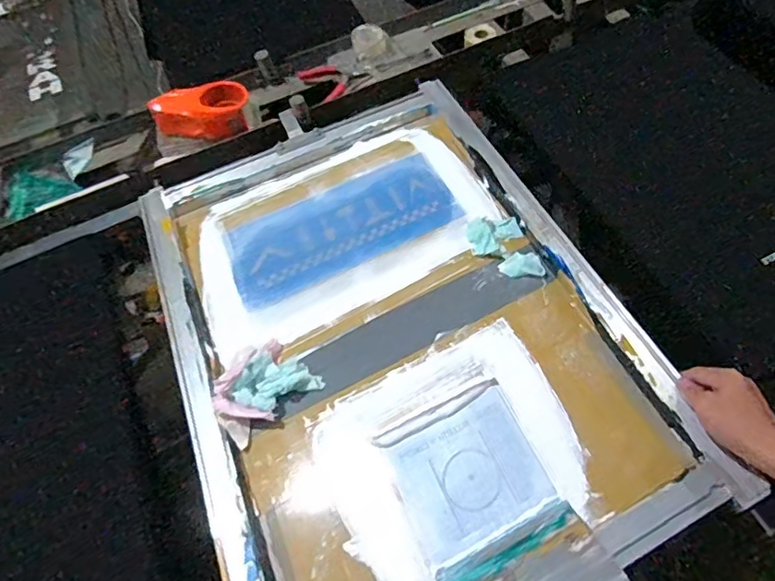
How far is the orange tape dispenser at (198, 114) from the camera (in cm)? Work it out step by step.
Edge pixels: (149, 112), (249, 93)
Actual span ≈ 17.2 cm
Apparent span = √((249 − 149)² + (112 − 93)²) = 102 px
Focal length ≈ 540 px
Distance = focal length × actual span ÷ apparent span = 540 × 17.2 ÷ 102 = 91.1 cm
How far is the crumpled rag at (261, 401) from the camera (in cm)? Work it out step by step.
Edge pixels: (220, 426), (301, 361)
Actual span ≈ 12.6 cm
Apparent span = √((301 − 220)² + (426 − 361)²) = 104 px
Distance = focal length × actual span ÷ apparent span = 540 × 12.6 ÷ 104 = 65.4 cm
